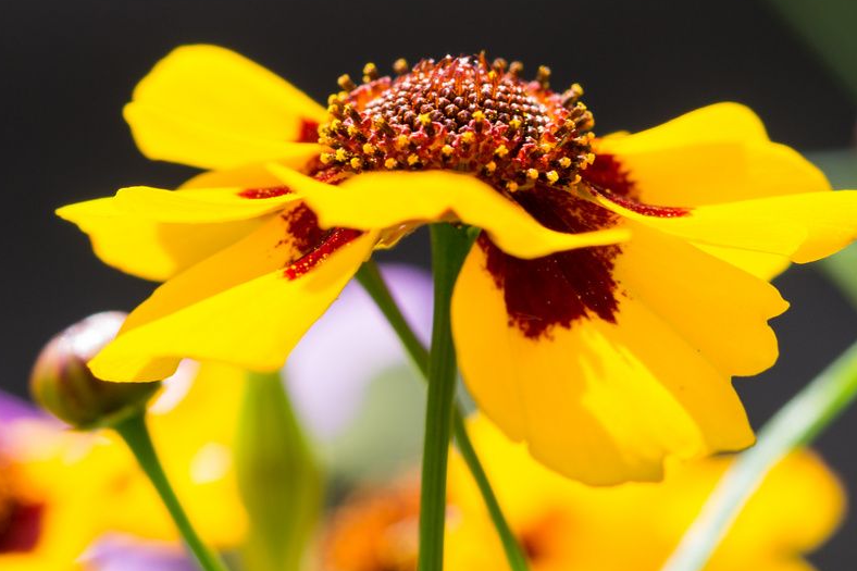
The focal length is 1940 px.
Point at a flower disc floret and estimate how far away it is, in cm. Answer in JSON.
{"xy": [458, 124], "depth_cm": 8.7}
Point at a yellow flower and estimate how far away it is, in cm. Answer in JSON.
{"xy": [541, 280], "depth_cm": 8.1}
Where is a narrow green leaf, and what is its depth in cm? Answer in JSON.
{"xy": [722, 517], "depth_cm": 8.4}
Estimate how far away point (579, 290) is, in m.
0.081
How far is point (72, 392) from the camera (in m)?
0.077
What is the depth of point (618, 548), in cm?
11.0
